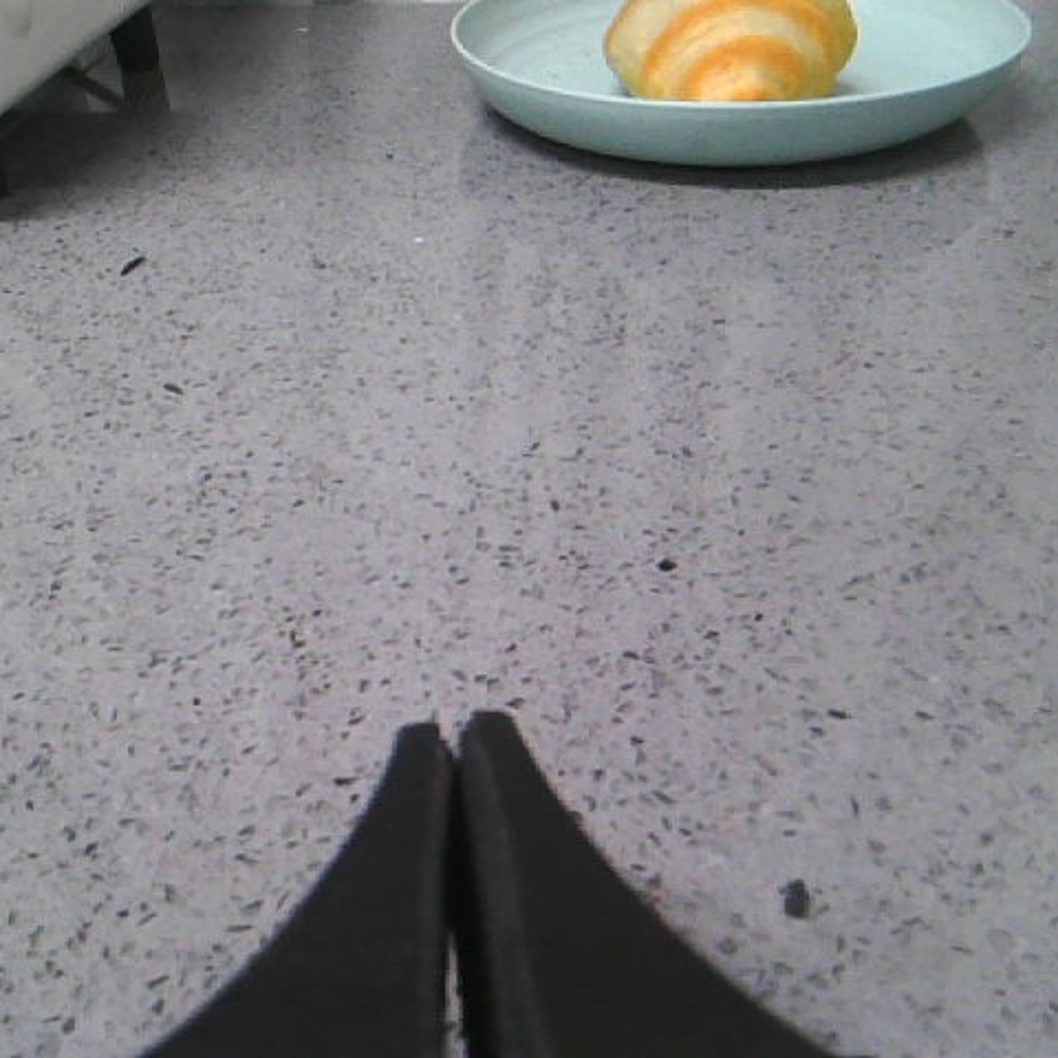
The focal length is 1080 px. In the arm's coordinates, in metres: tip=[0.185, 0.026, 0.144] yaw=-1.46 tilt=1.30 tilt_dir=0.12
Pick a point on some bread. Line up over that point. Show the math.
Bread: at (675, 49)
Going straight down, the gripper lands at: (487, 994)
Gap right in the image ≈ 0.078 m
Gap up in the image ≈ 0.301 m
Image right, in the arm's axes = (cos(yaw), sin(yaw)) = (cos(-1.46), sin(-1.46)) = (0.111, -0.994)
Image up, in the arm's axes = (-sin(yaw), cos(yaw)) = (0.994, 0.111)
Move = gap right × image right + gap up × image up = 0.078 × (0.111, -0.994) + 0.301 × (0.994, 0.111) = (0.308, -0.044) m
New position = tip + move = (0.185, 0.026) + (0.308, -0.044) = (0.493, -0.018) m
Length of the move = √(0.308² + (-0.044)²) = 0.311 m
Already lined up (within 0.02 m)? 0.311 ≥ 0.02, so no
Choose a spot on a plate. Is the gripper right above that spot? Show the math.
Plate: at (929, 56)
Going straight down, the gripper lands at: (487, 994)
Gap right in the image ≈ 0.180 m
Gap up in the image ≈ 0.345 m
Image right, in the arm's axes = (cos(yaw), sin(yaw)) = (cos(-1.46), sin(-1.46)) = (0.111, -0.994)
Image up, in the arm's axes = (-sin(yaw), cos(yaw)) = (0.994, 0.111)
Move = gap right × image right + gap up × image up = 0.180 × (0.111, -0.994) + 0.345 × (0.994, 0.111) = (0.363, -0.141) m
New position = tip + move = (0.185, 0.026) + (0.363, -0.141) = (0.548, -0.115) m
Length of the move = √(0.363² + (-0.141)²) = 0.389 m
Lined up (within 0.02 m)? 0.389 ≥ 0.02, so no
